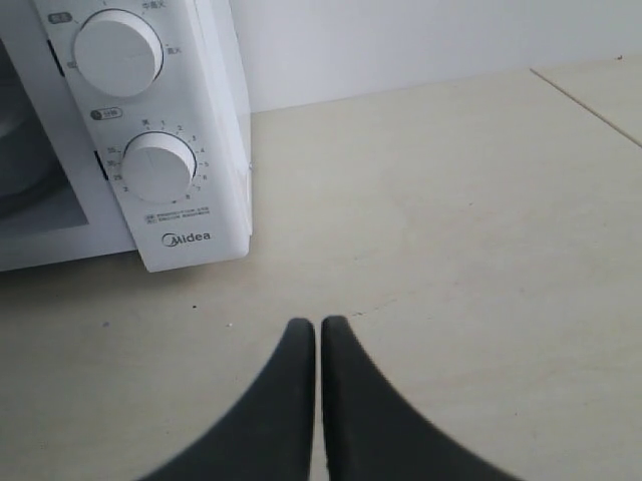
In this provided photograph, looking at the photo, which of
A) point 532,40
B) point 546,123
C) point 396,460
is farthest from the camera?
point 532,40

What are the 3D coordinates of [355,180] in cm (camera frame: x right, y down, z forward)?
(3.8, -4.2, 51.5)

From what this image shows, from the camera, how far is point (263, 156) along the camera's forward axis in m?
0.582

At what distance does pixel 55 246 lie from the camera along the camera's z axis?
0.411m

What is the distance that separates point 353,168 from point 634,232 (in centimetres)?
26.2

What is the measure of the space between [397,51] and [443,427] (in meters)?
0.512

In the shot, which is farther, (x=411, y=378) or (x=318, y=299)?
(x=318, y=299)

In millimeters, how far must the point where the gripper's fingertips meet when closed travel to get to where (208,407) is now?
221

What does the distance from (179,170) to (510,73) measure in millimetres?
548

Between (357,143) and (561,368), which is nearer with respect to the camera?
(561,368)

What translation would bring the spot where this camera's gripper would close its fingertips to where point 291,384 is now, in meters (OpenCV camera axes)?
(-0.004, -0.004, -0.036)

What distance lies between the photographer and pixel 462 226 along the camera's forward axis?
43.2 cm

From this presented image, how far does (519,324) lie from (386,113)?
370mm

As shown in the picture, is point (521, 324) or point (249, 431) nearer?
point (249, 431)

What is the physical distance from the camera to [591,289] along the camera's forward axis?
0.358 meters

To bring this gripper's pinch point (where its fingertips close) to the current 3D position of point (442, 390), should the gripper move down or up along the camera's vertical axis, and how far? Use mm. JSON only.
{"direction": "down", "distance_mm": 72}

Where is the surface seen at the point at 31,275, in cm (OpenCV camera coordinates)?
(-25.5, 4.8, 44.3)

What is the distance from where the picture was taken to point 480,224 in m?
0.432

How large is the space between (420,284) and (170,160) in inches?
8.05

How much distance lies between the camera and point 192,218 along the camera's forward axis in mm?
366

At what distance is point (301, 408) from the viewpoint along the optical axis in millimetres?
77

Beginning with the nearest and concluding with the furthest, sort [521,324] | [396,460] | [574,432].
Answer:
[396,460] → [574,432] → [521,324]

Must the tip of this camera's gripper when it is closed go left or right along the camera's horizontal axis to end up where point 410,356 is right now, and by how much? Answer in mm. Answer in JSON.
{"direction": "right", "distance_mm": 61}

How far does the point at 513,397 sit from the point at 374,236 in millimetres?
178

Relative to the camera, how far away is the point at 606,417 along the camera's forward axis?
0.279m

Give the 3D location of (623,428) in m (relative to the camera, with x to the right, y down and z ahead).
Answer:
(0.167, 0.114, 0.273)

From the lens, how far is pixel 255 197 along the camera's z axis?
1.673 feet
